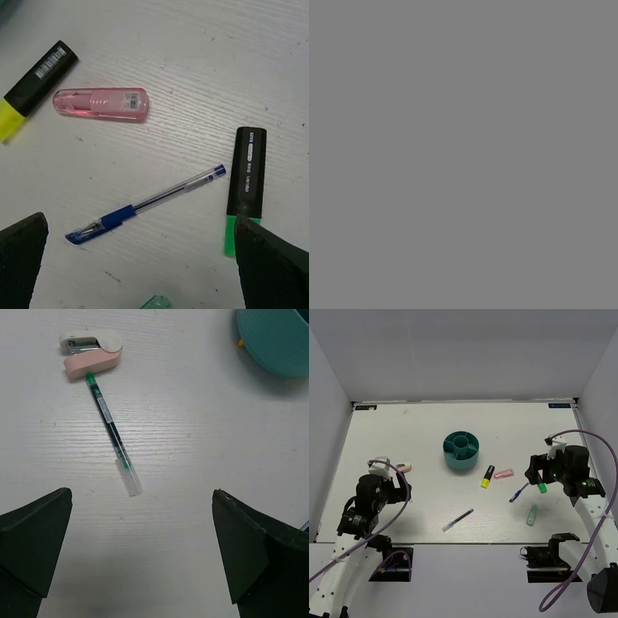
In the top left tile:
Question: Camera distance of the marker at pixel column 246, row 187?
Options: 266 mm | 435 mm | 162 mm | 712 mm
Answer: 266 mm

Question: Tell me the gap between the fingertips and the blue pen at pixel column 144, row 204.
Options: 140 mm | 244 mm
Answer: 140 mm

